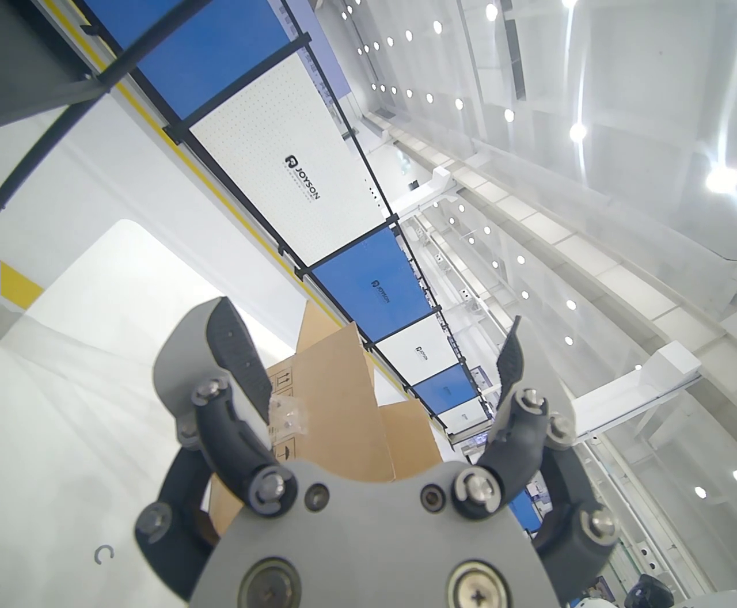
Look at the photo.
1. Between pixel <205, 128> and pixel <299, 140>, what's the distance? Measure in centimetres. Roughly is fine. Number only.
67
2. Compute the depth of pixel <407, 310> in camera coordinates. Measure in centimetres. Roughly is fine. Number only.
354
3. Give the 3D distance separating pixel <604, 441> and pixel <243, 79>. Measure in centimetres. Roughly is fine. Number only.
1223
4. am i right that pixel <137, 197> is further from camera than pixel <243, 79>
True or false?
False.
5. Compared with pixel <604, 441>, is pixel <84, 376> farther from the camera? True or false?
False.
6. Estimate how far pixel <84, 376> lies from pixel <137, 197> in the physical scene. Measure in centimetres. Roughly is fine. Number only.
145
7. What's the distance to pixel <299, 140> from the camera position? Measure in centimetres. Roughly is fine. Number only.
211
